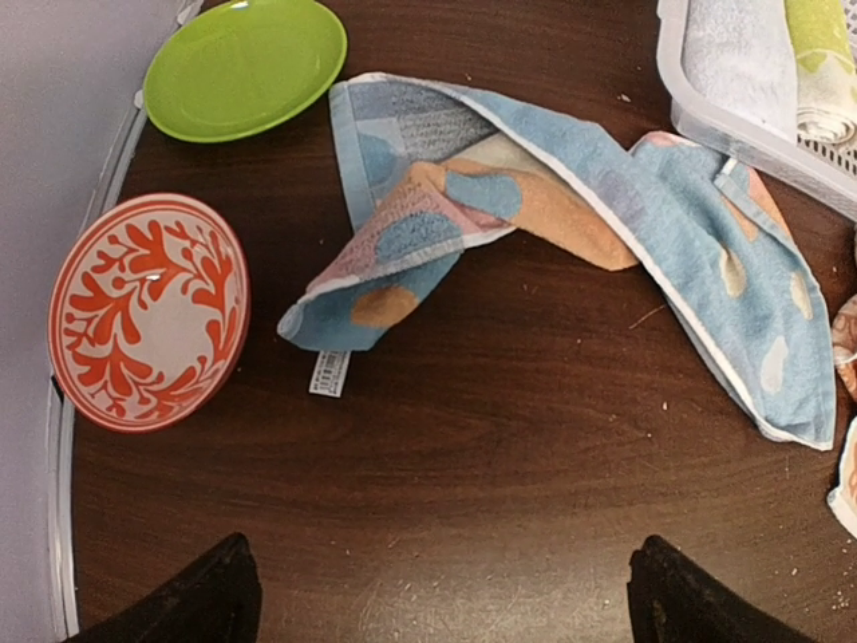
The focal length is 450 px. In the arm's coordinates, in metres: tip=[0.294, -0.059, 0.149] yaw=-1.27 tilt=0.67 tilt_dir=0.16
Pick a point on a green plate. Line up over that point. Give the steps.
Green plate: pixel (245, 64)
Where the gripper would land: (413, 497)
Gap right in the picture ≈ -0.131 m
Gap up in the picture ≈ 0.277 m
Picture right, in the arm's axes = (cos(yaw), sin(yaw)) = (cos(-1.27), sin(-1.27)) = (0.296, -0.955)
Picture up, in the arm's axes = (-sin(yaw), cos(yaw)) = (0.955, 0.296)
Move = gap right × picture right + gap up × picture up = -0.131 × (0.296, -0.955) + 0.277 × (0.955, 0.296) = (0.226, 0.207) m
New position = tip + move = (0.294, -0.059) + (0.226, 0.207) = (0.520, 0.148) m
Distance to move = √(0.226² + 0.207²) = 0.306 m
Lined up to begin with (within 0.02 m)? 0.306 ≥ 0.02, so no
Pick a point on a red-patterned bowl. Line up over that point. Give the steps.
Red-patterned bowl: pixel (147, 311)
Where the gripper would land: (413, 497)
Gap right in the picture ≈ -0.154 m
Gap up in the picture ≈ 0.093 m
Picture right, in the arm's axes = (cos(yaw), sin(yaw)) = (cos(-1.27), sin(-1.27)) = (0.296, -0.955)
Picture up, in the arm's axes = (-sin(yaw), cos(yaw)) = (0.955, 0.296)
Move = gap right × picture right + gap up × picture up = -0.154 × (0.296, -0.955) + 0.093 × (0.955, 0.296) = (0.043, 0.175) m
New position = tip + move = (0.294, -0.059) + (0.043, 0.175) = (0.337, 0.116) m
Distance to move = √(0.043² + 0.175²) = 0.180 m
Lined up to begin with (within 0.02 m)? 0.180 ≥ 0.02, so no
